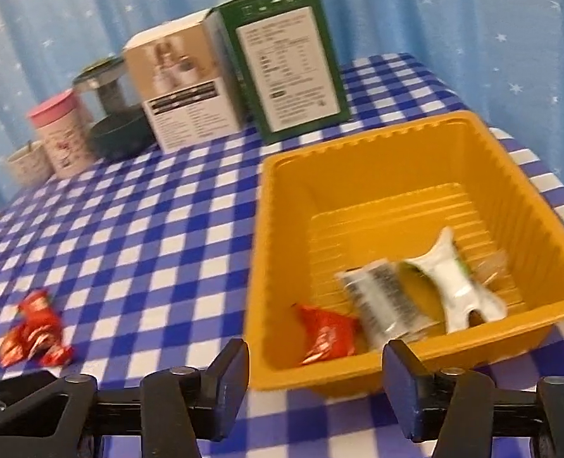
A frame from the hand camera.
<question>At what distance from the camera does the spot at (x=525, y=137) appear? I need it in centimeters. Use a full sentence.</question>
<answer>Relative to the camera, the spot at (x=525, y=137) sits at a depth of 88.8cm.</answer>
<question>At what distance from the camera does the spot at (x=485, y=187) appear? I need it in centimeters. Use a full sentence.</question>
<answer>Relative to the camera, the spot at (x=485, y=187) sits at a depth of 38.0cm.</answer>
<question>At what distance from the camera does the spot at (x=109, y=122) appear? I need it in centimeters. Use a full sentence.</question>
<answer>Relative to the camera, the spot at (x=109, y=122) sits at a depth of 74.3cm.</answer>
